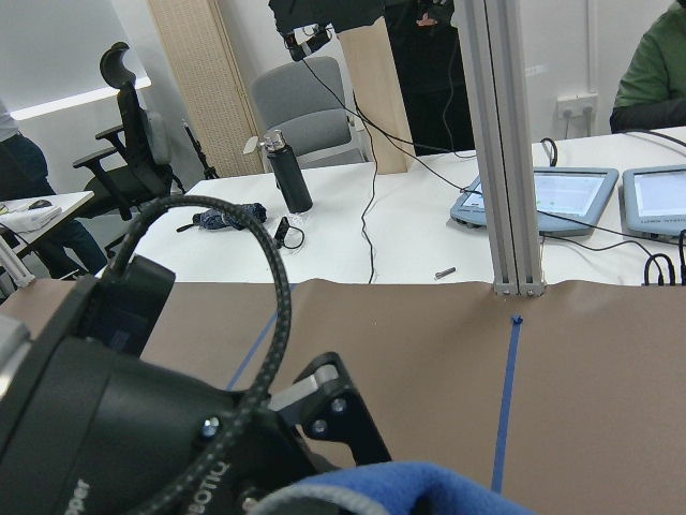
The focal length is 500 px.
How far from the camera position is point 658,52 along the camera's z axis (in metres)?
1.360

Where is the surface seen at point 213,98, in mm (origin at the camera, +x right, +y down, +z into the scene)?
(-710, -858, 2698)

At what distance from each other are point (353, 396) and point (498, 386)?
1.549 ft

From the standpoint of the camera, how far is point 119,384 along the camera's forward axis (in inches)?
6.42

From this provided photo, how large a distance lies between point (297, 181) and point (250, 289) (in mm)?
464

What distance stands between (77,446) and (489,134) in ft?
1.781

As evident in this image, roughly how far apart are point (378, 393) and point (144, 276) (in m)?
0.490

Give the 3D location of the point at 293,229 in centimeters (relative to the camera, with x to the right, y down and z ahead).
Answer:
(-13.5, -7.1, 130.7)

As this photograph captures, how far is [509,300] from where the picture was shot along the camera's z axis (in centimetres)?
72.2

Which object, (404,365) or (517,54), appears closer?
(517,54)

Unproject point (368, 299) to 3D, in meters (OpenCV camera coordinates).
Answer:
(0.039, 0.073, 0.820)

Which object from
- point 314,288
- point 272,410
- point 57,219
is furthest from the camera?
point 57,219

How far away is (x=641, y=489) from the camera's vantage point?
1.544 feet

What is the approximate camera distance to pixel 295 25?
3.839 ft

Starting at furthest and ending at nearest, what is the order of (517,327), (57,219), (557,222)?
1. (57,219)
2. (557,222)
3. (517,327)

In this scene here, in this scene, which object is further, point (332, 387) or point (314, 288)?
point (314, 288)

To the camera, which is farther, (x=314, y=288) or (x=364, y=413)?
(x=314, y=288)

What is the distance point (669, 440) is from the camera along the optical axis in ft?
1.638

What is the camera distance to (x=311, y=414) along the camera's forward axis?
189 millimetres

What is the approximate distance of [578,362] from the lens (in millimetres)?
606

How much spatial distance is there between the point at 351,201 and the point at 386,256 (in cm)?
30.7

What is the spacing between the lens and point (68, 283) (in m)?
1.199

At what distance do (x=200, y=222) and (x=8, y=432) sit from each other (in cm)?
137.7
